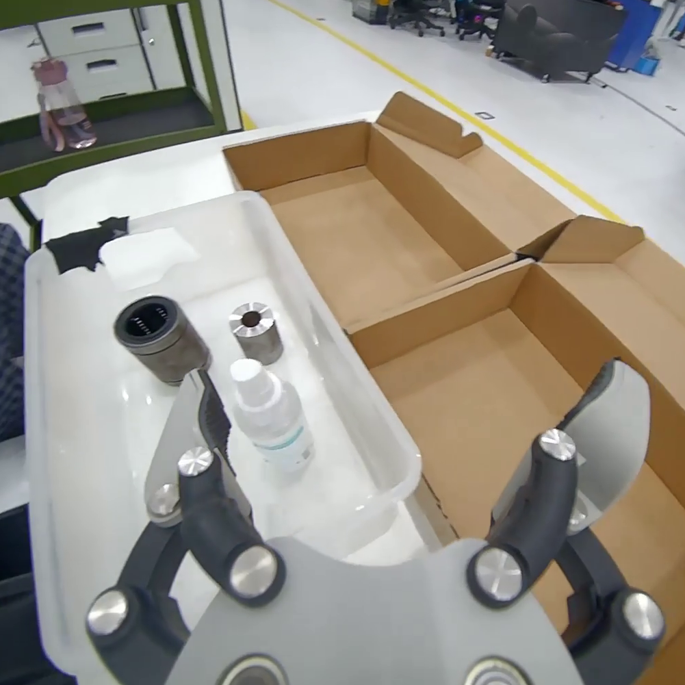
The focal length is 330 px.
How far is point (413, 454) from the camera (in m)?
0.19
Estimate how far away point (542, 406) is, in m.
0.32
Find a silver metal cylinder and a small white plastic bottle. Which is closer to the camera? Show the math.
Silver metal cylinder: pixel (254, 331), depth ~ 28.1 cm
Small white plastic bottle: pixel (277, 417), depth ~ 19.0 cm
Depths: 19.0 < 28.1
Closer to the camera: small white plastic bottle
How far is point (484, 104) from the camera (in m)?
2.40
